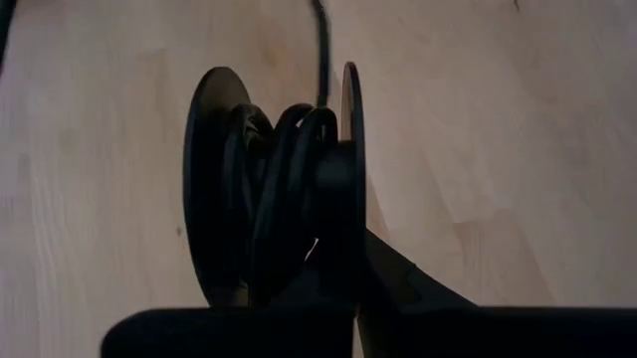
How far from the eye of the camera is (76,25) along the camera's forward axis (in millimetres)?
287

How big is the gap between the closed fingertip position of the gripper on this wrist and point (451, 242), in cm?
13.6

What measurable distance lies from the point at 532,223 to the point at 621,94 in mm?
117

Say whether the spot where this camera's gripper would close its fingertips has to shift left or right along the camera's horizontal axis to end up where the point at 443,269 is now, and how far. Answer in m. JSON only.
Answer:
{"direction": "right", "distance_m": 0.072}

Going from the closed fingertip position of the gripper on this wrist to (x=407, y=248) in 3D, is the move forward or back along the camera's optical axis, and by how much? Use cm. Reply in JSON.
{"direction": "forward", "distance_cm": 11.0}

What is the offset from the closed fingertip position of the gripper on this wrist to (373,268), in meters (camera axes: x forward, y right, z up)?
(-0.036, 0.002, -0.001)

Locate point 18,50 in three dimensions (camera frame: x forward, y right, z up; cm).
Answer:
(28.7, -27.1, 11.8)

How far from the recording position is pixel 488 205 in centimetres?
22.1

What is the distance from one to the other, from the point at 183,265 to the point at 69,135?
0.493 feet

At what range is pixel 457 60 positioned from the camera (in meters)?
0.25

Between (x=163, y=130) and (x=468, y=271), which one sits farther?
(x=163, y=130)

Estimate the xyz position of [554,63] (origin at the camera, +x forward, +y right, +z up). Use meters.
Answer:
(0.239, 0.176, 0.089)

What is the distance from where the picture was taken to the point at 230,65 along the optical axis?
0.865ft

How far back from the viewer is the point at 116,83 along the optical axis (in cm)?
27.0

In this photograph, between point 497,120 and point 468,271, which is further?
point 497,120

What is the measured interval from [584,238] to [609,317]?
22.7 cm

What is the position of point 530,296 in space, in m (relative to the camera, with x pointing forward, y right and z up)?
(0.206, 0.136, -0.075)

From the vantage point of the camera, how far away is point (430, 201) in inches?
8.85

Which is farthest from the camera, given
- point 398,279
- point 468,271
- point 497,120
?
point 497,120

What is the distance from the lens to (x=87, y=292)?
9.16 inches

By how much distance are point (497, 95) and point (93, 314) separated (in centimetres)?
33.5

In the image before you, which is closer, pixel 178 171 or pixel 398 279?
pixel 398 279

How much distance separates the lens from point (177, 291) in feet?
0.74

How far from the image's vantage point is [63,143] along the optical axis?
262 millimetres

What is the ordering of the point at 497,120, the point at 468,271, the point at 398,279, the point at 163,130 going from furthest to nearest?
the point at 163,130
the point at 497,120
the point at 468,271
the point at 398,279

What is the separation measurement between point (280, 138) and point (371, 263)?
0.138 ft

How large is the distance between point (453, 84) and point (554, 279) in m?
0.15
